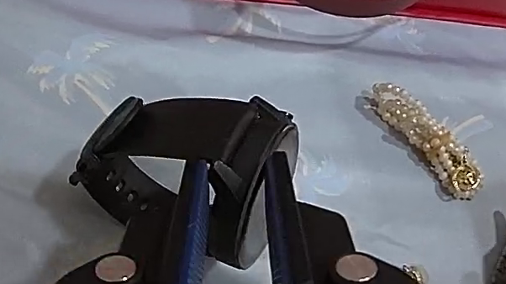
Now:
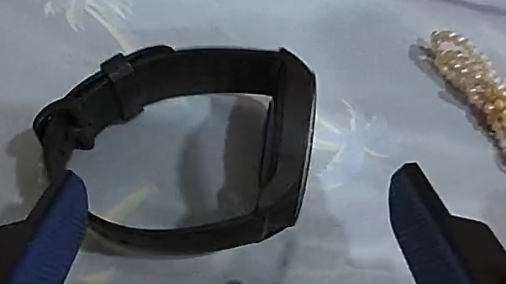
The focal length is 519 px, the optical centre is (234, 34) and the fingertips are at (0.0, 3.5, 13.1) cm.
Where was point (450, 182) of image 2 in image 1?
[395, 212]
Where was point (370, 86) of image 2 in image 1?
[320, 135]
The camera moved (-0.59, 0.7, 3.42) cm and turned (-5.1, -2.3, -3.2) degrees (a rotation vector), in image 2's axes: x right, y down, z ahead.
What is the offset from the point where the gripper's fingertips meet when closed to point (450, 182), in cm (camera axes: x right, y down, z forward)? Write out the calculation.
Same point in image 1: (395, 212)
Lens distortion: too large to triangulate
Depth: about 16.8 cm
Right of the camera: about 7.7 cm
Down from the camera: about 5.3 cm
From the fingertips = (right, down, depth) - fingertips = (7.7, 5.3, 16.8) - (0.0, 3.5, 13.1) = (7.7, 1.8, 3.7) cm
Between the fingers? no
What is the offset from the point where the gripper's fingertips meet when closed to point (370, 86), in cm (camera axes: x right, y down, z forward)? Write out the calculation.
Same point in image 1: (320, 135)
Lens distortion: small
Without the rotation = (320, 135) rotated by (5.1, 2.3, 3.2) degrees = (336, 93)
Shift in x = 336 - 370 = -34 px
Pixels from centre = 336 - 234 = 102 px
Depth = (focal length * move right - pixels from centre * move ahead) / shift = (519 * (-0.59) - 102 * 3.42) / (-34) = (-306.21 - 348.84) / (-34) = -655.05 / (-34) = 19.3 cm
Right of the camera: about 5.2 cm
Down from the camera: about 2.0 cm
From the fingertips = (right, down, depth) - fingertips = (5.2, 2.0, 19.3) - (0.0, 3.5, 13.1) = (5.2, -1.5, 6.2) cm
Between the fingers? no
